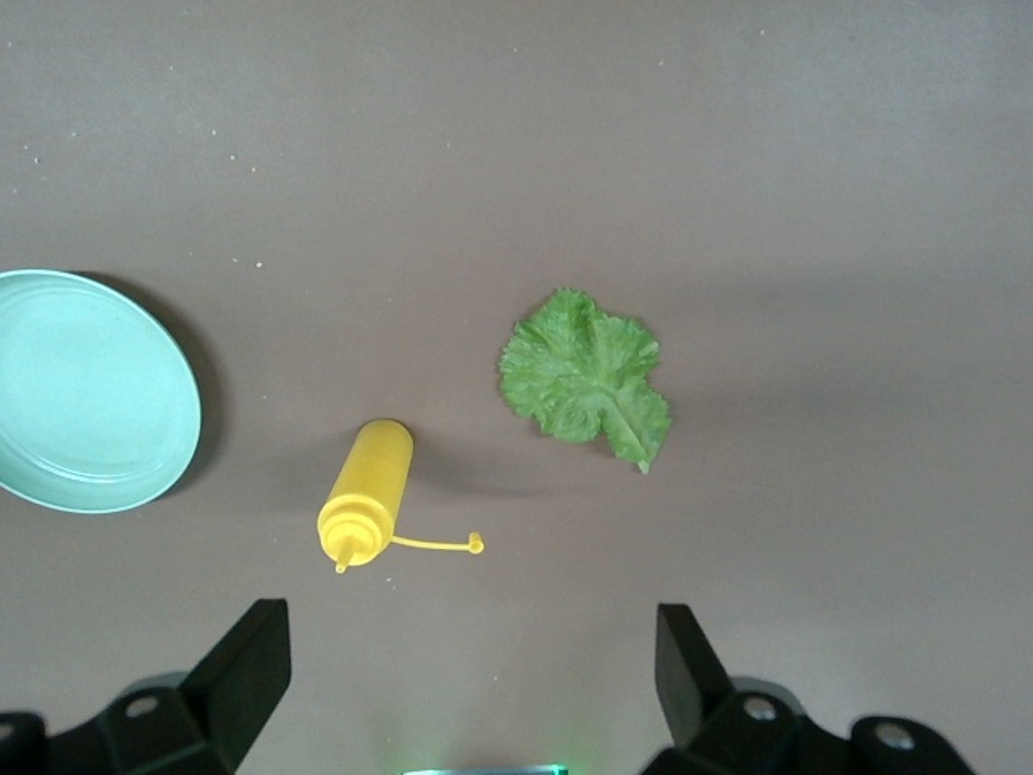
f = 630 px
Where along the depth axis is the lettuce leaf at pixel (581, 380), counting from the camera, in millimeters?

497 millimeters

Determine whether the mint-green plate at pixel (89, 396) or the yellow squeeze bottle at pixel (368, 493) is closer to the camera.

the yellow squeeze bottle

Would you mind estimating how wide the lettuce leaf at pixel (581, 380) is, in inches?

5.8 inches

